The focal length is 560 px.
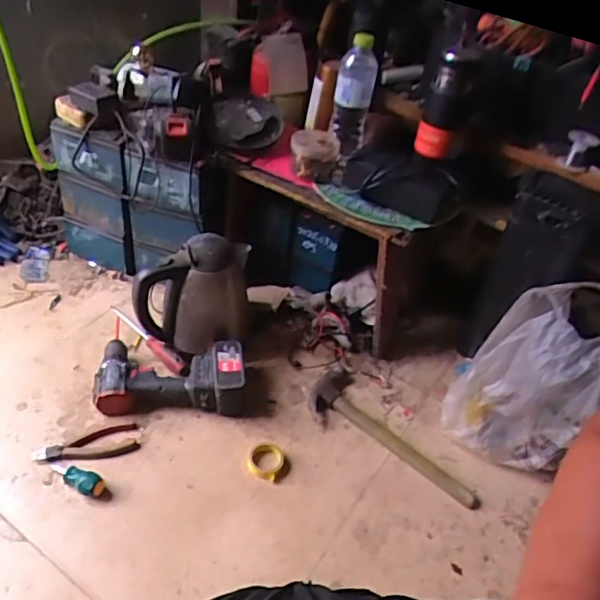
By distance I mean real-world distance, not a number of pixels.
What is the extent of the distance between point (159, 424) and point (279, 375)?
9.60 inches

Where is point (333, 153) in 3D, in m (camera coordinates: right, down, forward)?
(0.062, -0.273, 1.048)

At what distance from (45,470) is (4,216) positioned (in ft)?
2.28

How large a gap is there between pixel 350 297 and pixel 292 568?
1.780ft

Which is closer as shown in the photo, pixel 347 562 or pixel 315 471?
pixel 347 562

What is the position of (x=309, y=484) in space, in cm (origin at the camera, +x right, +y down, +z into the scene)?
(1.6, 29.3, 89.1)

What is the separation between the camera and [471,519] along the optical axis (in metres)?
0.89

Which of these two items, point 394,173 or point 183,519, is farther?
point 394,173

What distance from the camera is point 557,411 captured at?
0.91m

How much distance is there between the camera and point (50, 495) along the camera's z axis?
0.82 meters

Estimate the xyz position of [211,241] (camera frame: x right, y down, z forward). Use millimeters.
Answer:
(-147, -98, 940)

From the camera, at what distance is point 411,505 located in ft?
2.88

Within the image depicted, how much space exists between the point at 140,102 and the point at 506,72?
26.49 inches

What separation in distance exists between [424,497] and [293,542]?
0.22 metres

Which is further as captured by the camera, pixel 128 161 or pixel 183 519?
pixel 128 161

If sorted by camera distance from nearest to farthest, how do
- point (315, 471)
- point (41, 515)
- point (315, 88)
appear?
point (41, 515) → point (315, 471) → point (315, 88)

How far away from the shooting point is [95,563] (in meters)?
0.77

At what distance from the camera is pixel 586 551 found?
31.4 centimetres

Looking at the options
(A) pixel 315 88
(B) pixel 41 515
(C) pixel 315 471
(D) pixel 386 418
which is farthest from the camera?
(A) pixel 315 88

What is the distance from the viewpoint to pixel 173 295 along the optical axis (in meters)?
0.98

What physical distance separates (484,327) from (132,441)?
67.0 cm

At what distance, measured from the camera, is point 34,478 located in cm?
84.2

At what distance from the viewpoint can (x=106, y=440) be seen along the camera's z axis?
89.7 cm
